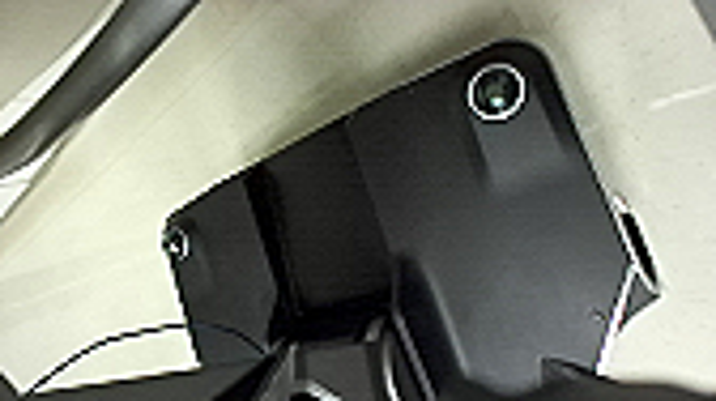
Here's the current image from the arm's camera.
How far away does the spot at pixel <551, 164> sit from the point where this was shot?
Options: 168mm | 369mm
369mm

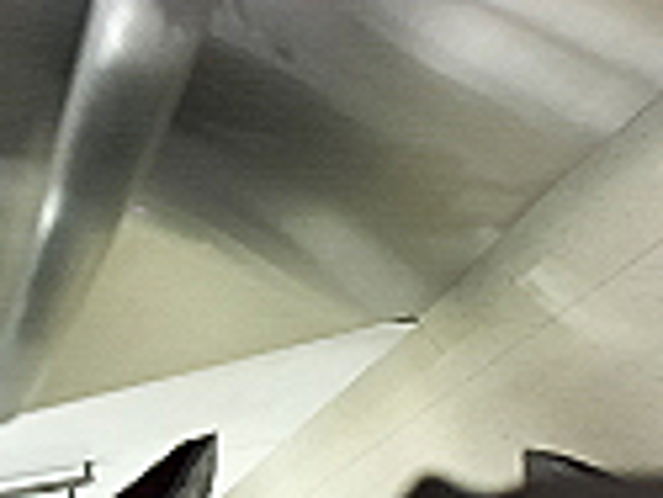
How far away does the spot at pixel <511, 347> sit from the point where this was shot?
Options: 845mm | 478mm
845mm

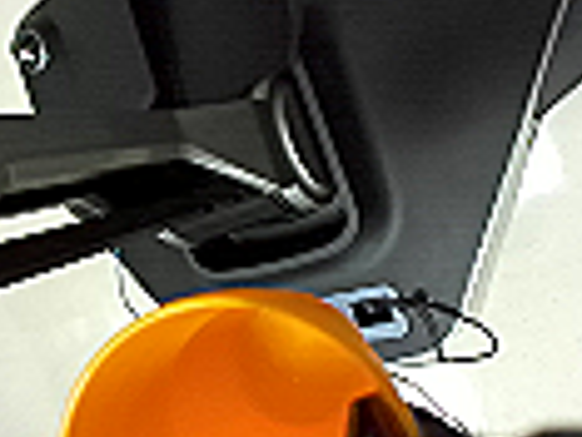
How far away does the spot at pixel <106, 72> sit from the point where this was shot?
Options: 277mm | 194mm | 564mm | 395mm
564mm

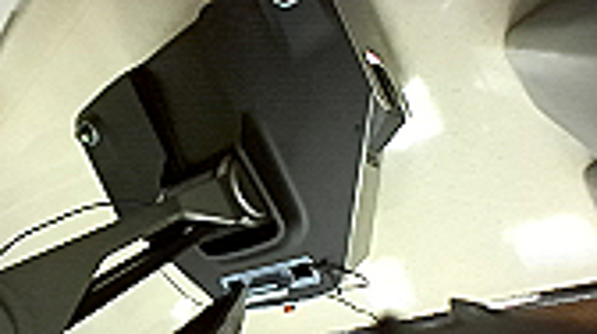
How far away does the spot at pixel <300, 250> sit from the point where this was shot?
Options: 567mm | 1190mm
567mm

